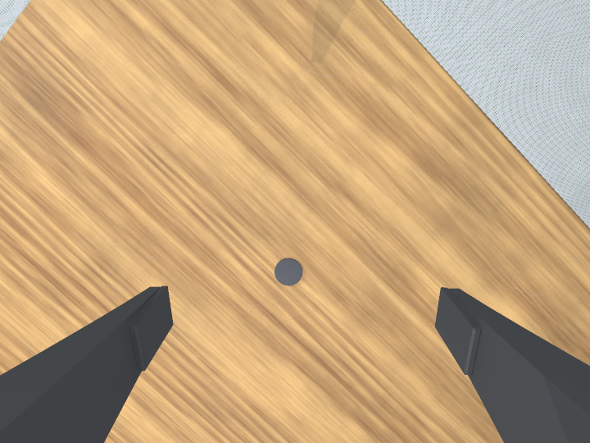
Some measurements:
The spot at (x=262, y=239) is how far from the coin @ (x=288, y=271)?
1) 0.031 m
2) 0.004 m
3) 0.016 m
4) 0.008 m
1

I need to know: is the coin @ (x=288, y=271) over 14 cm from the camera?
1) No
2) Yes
2

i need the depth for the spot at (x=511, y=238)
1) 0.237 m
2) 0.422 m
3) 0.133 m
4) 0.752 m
1

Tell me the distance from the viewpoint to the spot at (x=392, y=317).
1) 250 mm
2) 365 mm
1

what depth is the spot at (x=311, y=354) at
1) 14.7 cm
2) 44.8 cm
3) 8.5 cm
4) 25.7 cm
4

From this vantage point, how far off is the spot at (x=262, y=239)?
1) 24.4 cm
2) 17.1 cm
1

